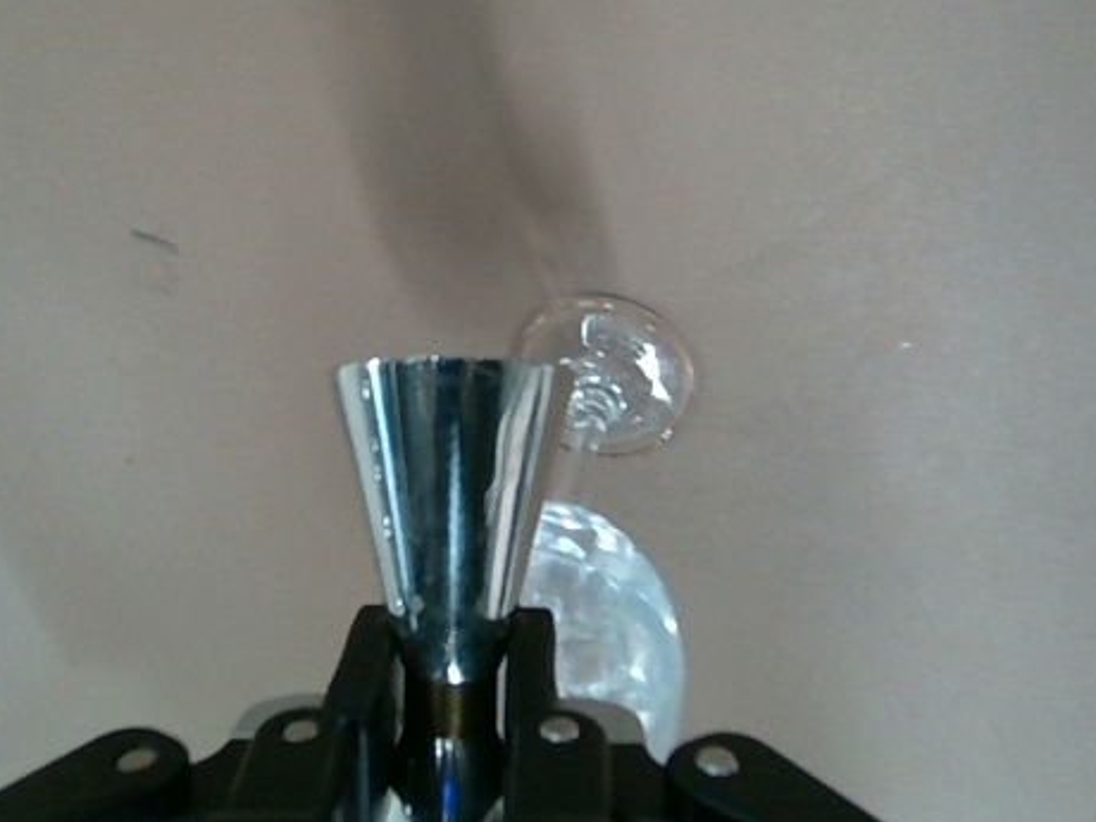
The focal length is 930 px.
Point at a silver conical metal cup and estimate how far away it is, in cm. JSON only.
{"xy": [451, 434], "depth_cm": 14.0}
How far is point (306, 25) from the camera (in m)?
0.307
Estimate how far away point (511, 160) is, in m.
0.315
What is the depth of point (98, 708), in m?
0.535
